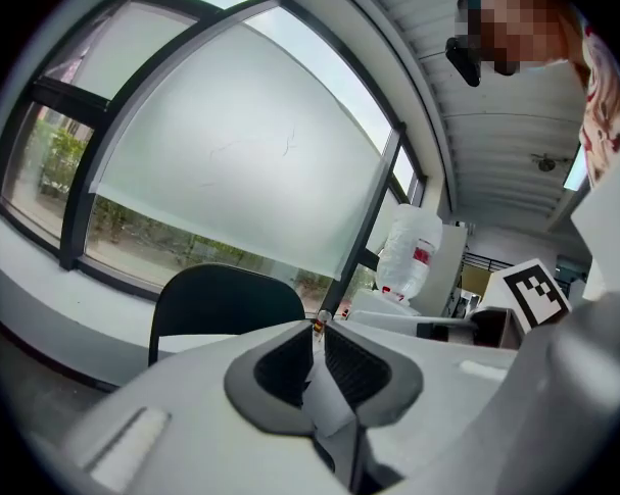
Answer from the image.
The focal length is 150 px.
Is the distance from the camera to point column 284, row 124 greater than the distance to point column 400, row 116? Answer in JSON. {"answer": false}
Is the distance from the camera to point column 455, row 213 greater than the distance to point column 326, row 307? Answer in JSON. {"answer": true}
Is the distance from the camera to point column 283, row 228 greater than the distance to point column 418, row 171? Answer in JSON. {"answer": false}
